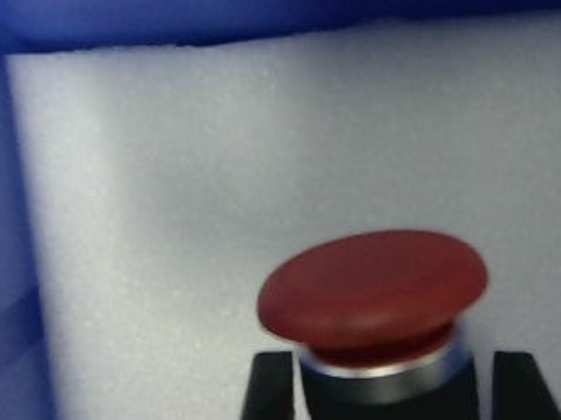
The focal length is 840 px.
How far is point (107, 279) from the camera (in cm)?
20.0
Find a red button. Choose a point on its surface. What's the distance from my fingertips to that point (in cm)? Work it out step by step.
Where the fingertips would meet: pixel (404, 398), depth ≈ 16.0 cm
Red button: pixel (368, 297), depth ≈ 13.5 cm
Forward = object depth − fingertip depth = 13.5 − 16.0 = -2.5 cm
Right of the fingertips ≈ -0.8 cm
Down from the fingertips ≈ -2.5 cm
Straight-line distance = √(forward² + right² + down²) = √((-2.5)² + (-0.8)² + (-2.5)²) = 3.6 cm
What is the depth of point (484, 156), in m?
0.20
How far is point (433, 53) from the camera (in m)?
0.20
